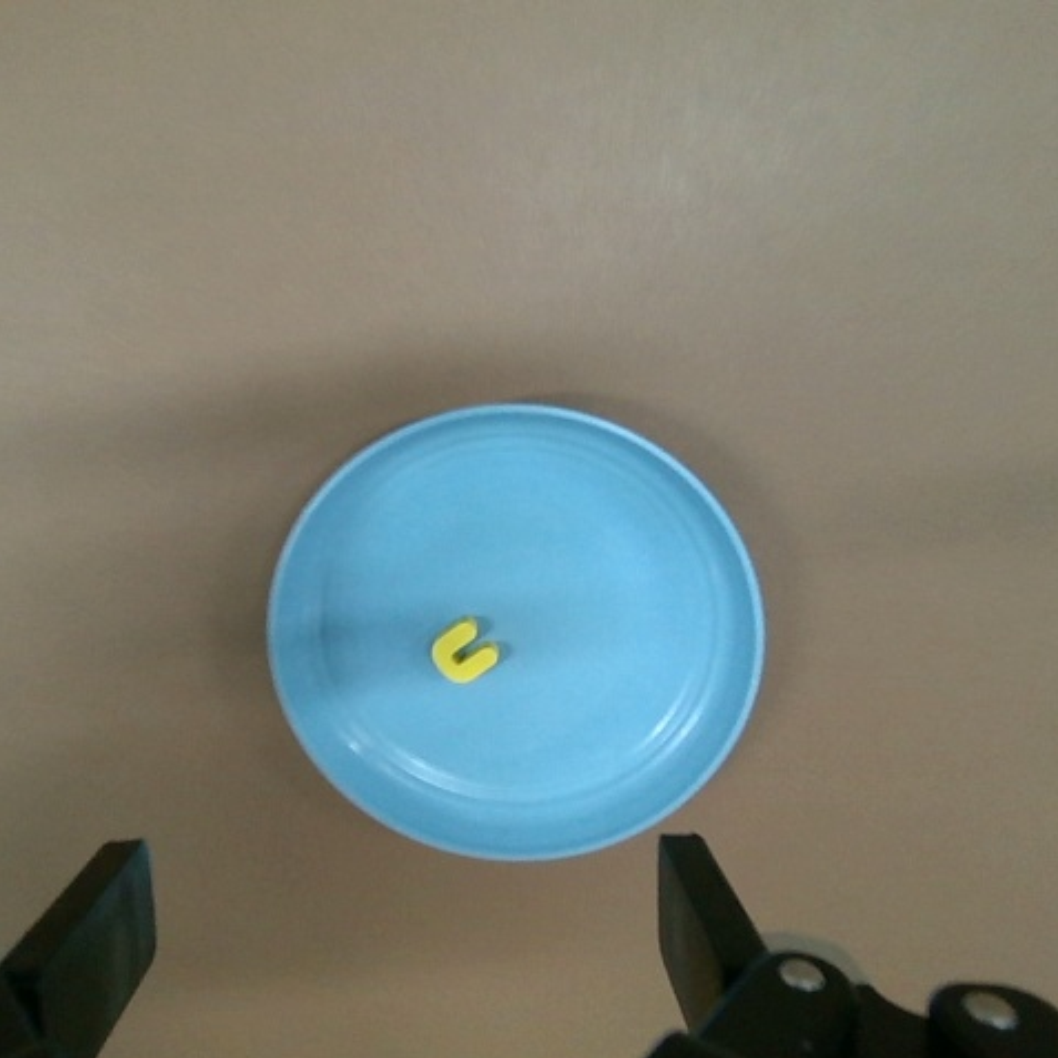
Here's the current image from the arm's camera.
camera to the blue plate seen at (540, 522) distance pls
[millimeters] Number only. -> 345
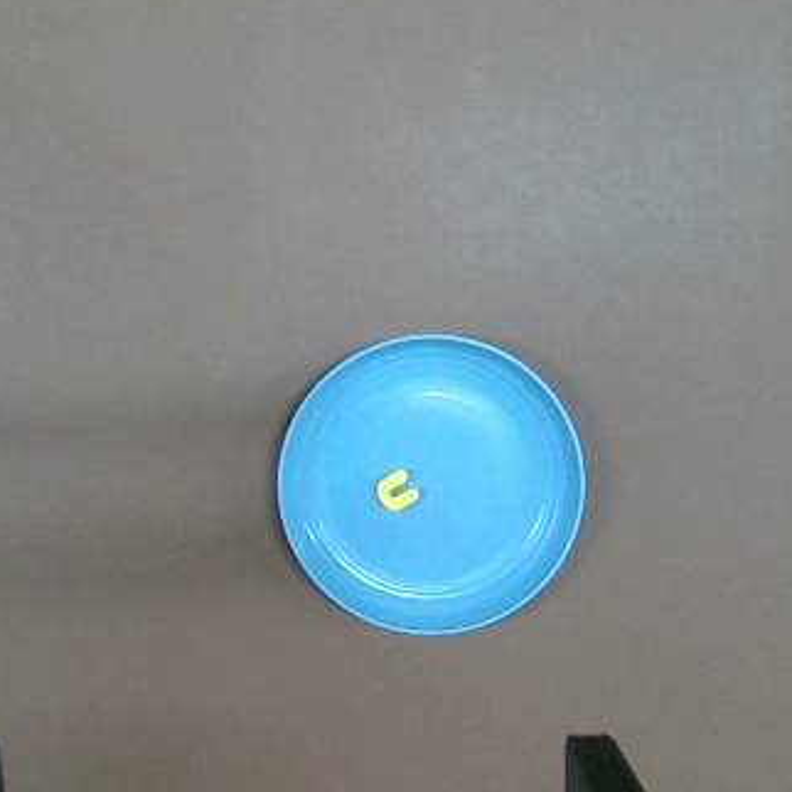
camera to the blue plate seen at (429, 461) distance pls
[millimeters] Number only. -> 630
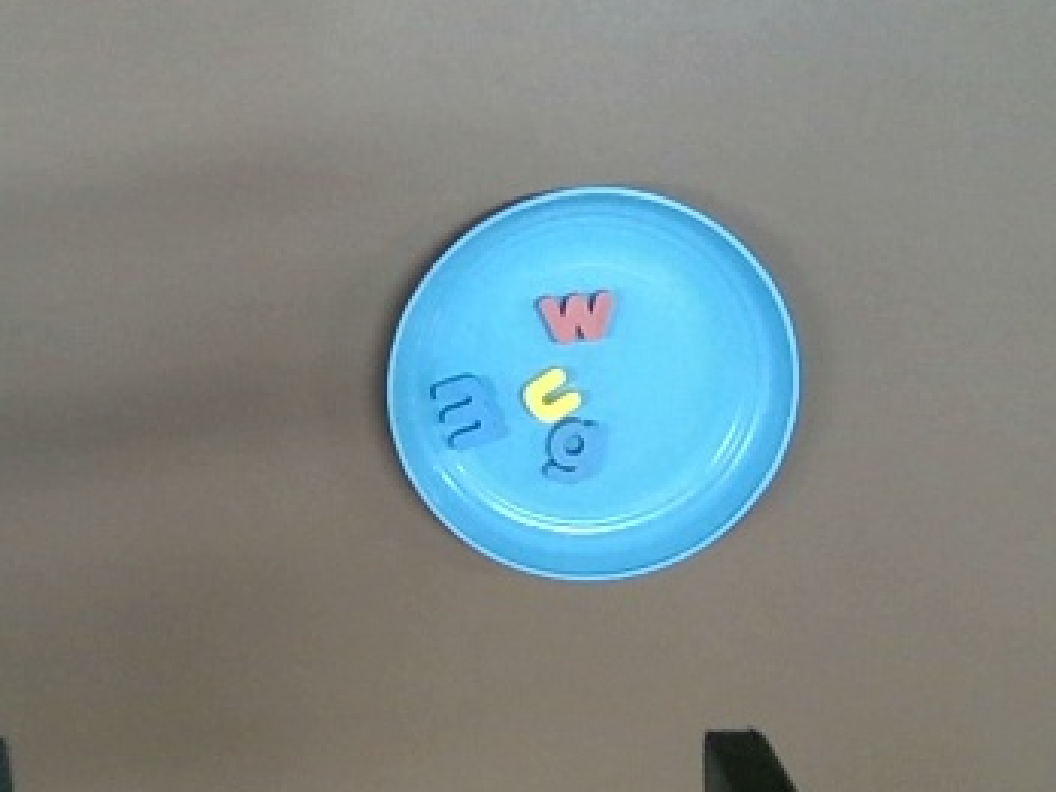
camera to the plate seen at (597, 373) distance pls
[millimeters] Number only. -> 580
